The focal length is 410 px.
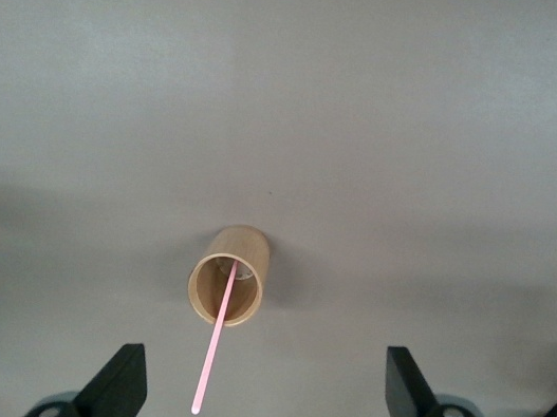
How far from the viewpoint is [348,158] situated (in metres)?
0.523

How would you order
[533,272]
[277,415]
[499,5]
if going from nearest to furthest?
[499,5] → [533,272] → [277,415]

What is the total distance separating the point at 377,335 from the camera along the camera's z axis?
572 mm

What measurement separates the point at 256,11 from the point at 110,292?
1.395ft

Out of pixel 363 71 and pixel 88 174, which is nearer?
pixel 363 71

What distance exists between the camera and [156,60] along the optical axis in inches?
20.25

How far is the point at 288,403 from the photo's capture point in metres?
0.604

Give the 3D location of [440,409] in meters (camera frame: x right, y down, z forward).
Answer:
(0.043, 0.053, 0.105)

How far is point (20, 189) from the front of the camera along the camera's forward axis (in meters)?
0.562

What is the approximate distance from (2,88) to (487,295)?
2.286 ft

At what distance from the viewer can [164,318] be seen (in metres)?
0.588

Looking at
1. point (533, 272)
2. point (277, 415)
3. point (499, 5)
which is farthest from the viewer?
point (277, 415)

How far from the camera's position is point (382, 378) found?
0.585m

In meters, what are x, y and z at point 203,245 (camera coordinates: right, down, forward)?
(-0.101, 0.050, 0.561)

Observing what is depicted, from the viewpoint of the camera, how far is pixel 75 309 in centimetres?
59.4

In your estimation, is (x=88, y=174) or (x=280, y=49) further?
(x=88, y=174)

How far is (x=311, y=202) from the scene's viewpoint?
0.538 meters

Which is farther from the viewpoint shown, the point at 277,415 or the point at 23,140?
the point at 277,415

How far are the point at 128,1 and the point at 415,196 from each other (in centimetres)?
43.4

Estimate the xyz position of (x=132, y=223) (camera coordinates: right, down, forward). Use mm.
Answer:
(-196, 20, 561)

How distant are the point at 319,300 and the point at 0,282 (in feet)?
1.482

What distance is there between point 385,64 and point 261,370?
451mm

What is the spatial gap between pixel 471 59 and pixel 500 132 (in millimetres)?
98
